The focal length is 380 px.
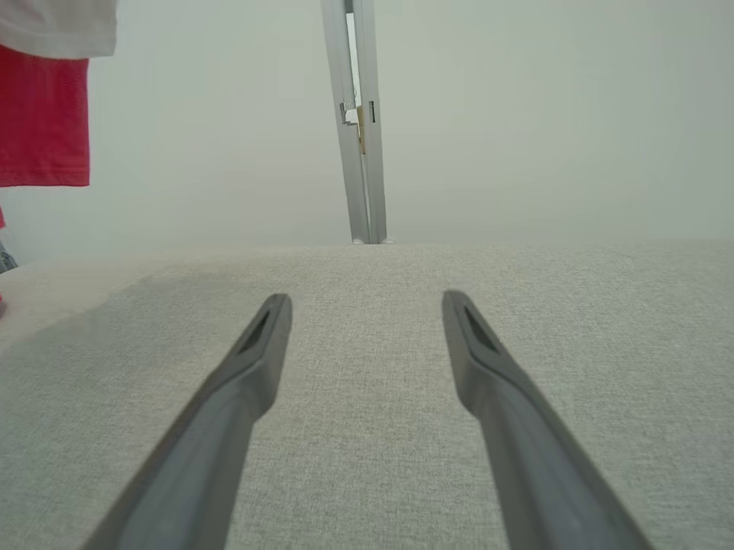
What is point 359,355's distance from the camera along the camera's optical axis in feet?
0.919

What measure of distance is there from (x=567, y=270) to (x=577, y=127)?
0.371 meters

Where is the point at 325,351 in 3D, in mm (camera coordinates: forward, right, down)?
(287, -32, 59)

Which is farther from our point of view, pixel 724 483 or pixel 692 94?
pixel 692 94

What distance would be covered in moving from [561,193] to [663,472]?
57.0 centimetres

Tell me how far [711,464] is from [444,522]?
0.477 ft

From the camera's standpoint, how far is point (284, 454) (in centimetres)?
21.8

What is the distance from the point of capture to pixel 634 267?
1.209 feet

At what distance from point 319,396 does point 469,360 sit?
18.6 cm

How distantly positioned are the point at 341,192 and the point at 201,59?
1.116 ft

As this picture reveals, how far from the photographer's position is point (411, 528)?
182 millimetres

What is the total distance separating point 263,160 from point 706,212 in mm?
797

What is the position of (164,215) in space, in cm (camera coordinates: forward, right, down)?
(82.5, -45.2, -13.4)

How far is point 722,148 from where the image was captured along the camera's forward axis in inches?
23.54

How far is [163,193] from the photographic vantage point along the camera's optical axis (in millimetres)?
799

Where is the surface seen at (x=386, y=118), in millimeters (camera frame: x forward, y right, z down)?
(655, 34, -271)

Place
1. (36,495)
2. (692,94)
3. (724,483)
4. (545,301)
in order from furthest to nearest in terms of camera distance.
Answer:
1. (692,94)
2. (545,301)
3. (36,495)
4. (724,483)

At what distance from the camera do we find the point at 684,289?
330 millimetres

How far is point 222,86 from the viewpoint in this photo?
0.668 m

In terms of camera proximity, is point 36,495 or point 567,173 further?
point 567,173

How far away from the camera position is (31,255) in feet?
3.119

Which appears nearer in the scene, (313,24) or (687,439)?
(687,439)

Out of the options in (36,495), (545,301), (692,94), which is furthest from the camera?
(692,94)
